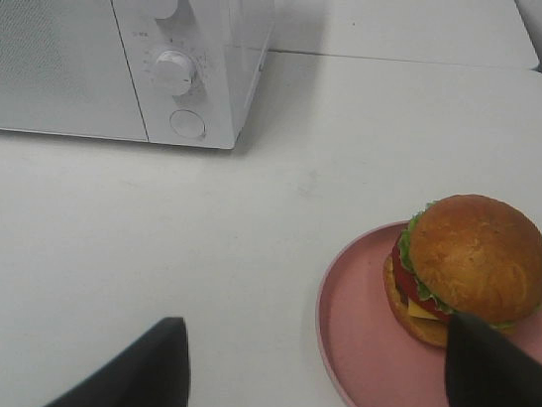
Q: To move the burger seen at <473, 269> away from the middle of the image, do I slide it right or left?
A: Right
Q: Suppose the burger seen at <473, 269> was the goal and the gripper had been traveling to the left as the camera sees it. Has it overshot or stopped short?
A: Overshot
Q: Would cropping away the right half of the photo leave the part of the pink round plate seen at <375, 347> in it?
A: No
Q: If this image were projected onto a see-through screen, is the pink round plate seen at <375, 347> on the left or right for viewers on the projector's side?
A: Right
